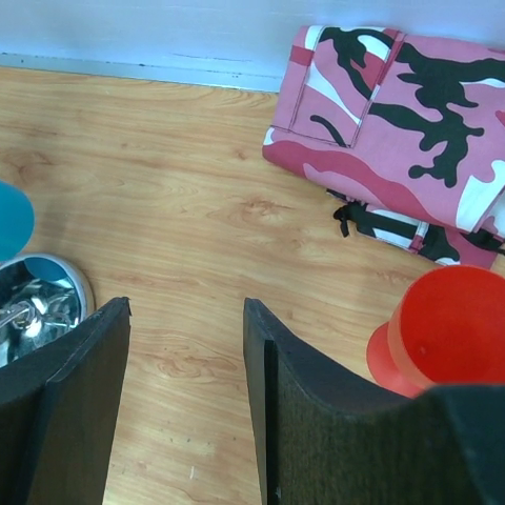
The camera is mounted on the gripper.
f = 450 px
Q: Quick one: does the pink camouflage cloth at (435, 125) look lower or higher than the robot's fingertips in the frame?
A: higher
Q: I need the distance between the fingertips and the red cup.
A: 22.2 cm
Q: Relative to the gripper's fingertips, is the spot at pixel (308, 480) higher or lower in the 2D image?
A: lower
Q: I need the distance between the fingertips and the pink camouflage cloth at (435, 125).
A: 36.3 cm
